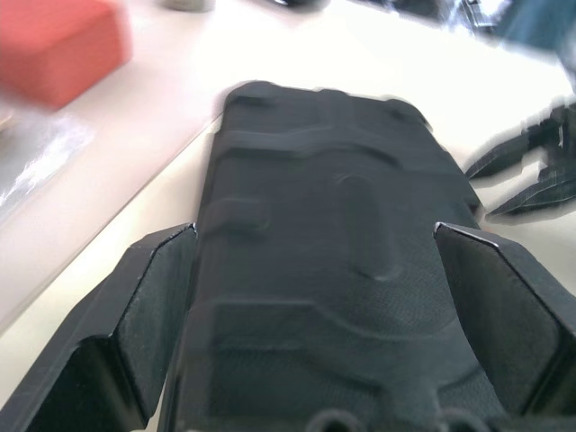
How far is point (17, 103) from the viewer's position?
0.253m

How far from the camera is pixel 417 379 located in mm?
121

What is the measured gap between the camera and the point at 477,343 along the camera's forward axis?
82mm

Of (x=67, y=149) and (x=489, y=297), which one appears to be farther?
(x=67, y=149)

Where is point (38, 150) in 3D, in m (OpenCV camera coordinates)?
(-0.161, -0.043, 0.224)

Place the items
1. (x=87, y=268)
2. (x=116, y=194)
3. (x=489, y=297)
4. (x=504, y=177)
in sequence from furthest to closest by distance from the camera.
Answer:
1. (x=504, y=177)
2. (x=116, y=194)
3. (x=87, y=268)
4. (x=489, y=297)

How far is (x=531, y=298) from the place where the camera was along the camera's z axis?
6.5 cm

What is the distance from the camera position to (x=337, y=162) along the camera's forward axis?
0.645 feet

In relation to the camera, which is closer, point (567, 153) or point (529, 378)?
point (529, 378)

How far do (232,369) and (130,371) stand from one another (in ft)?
0.183

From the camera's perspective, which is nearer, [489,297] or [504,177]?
[489,297]

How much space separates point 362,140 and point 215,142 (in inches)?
3.35

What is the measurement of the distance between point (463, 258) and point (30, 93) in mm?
311

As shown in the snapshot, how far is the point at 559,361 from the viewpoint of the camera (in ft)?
0.195

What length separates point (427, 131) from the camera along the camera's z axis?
23.6 cm

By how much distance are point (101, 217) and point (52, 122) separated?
0.329 feet

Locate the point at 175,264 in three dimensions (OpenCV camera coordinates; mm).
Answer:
(-27, 11, 86)

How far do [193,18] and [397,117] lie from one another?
0.332 meters

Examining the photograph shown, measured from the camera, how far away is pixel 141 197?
0.219 meters

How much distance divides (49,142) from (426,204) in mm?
240

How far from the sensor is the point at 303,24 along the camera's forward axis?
0.506 meters

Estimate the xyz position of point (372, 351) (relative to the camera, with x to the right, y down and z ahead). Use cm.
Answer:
(3.0, 4.7, 12.5)

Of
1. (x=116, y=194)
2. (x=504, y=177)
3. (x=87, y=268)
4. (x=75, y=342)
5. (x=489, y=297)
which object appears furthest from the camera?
(x=504, y=177)
